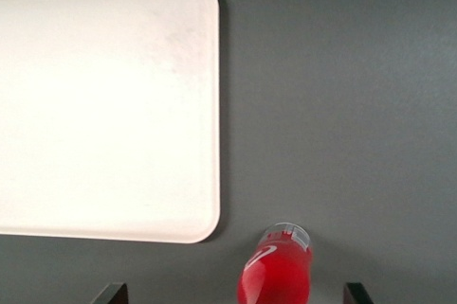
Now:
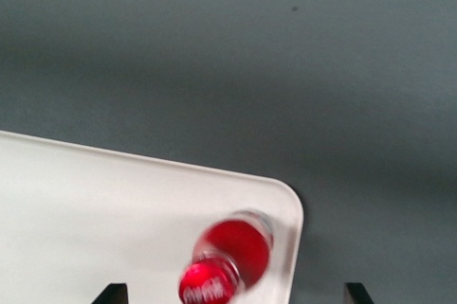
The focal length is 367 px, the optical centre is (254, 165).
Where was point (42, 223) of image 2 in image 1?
out of view
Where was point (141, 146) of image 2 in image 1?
out of view
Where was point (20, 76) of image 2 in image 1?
out of view
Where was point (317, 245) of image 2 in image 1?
[237, 33]
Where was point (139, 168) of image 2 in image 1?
out of view
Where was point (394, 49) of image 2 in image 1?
out of view
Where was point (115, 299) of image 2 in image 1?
on the gripper
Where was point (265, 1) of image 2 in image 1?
out of view
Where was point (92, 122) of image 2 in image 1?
out of view
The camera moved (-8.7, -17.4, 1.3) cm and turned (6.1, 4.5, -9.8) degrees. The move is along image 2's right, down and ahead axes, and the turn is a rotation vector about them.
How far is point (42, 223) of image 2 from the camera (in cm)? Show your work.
In image 1: out of view, so can't triangulate
Depth by eye ≈ 37.5 cm
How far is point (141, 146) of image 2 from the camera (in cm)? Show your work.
In image 1: out of view, so can't triangulate
Depth by eye ≈ 37.4 cm
